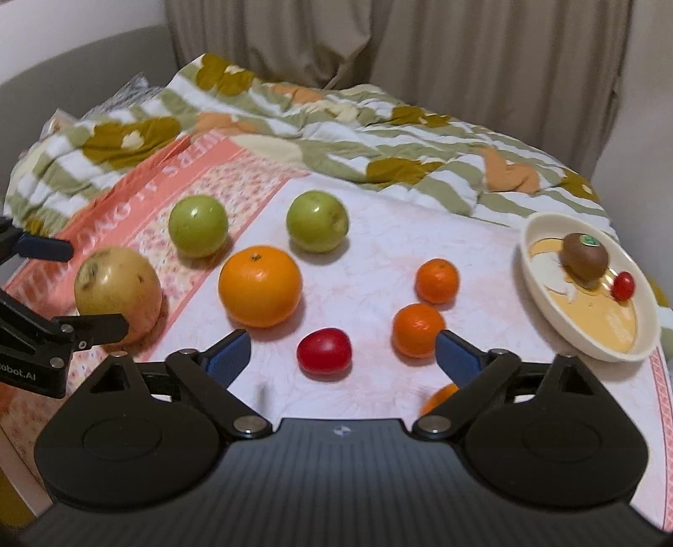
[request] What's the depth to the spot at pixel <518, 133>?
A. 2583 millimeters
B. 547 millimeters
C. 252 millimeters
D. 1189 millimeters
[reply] D
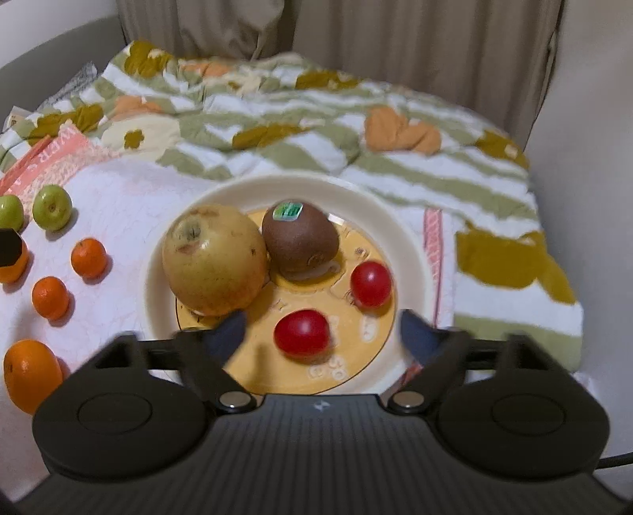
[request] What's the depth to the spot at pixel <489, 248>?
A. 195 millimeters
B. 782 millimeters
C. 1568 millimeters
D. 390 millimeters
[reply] D
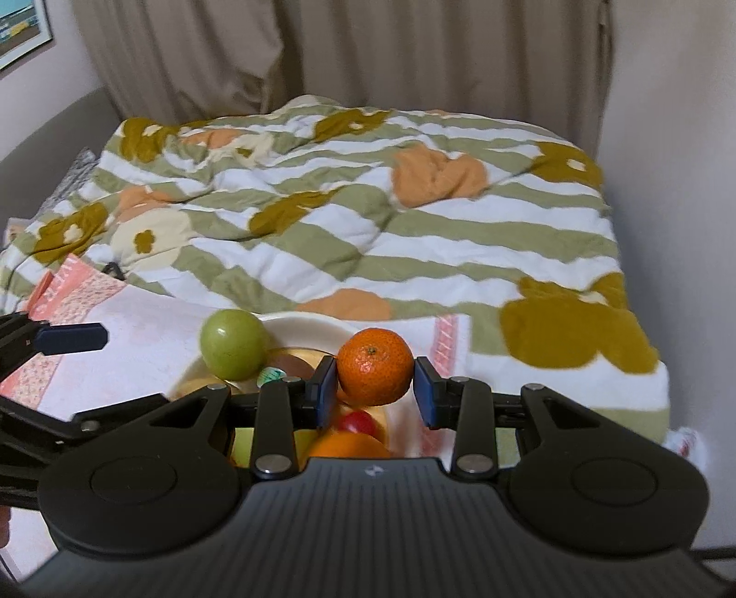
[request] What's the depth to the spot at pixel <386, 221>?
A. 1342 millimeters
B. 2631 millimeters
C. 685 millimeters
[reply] C
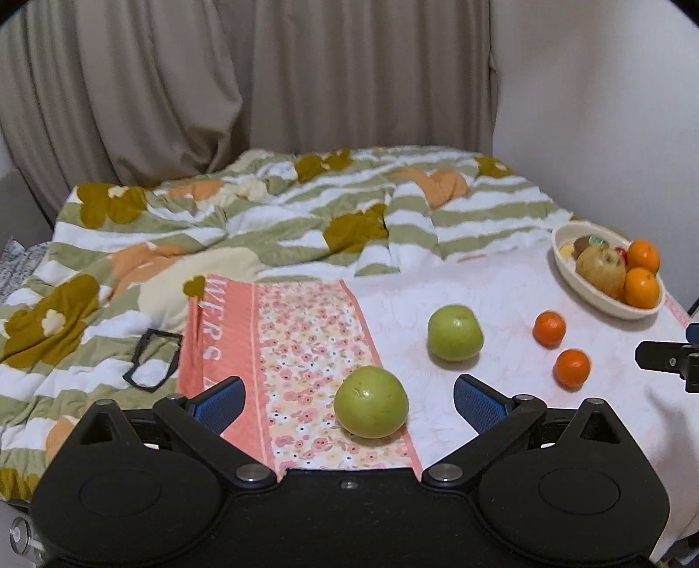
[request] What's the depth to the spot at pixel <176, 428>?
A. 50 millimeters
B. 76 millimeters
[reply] B
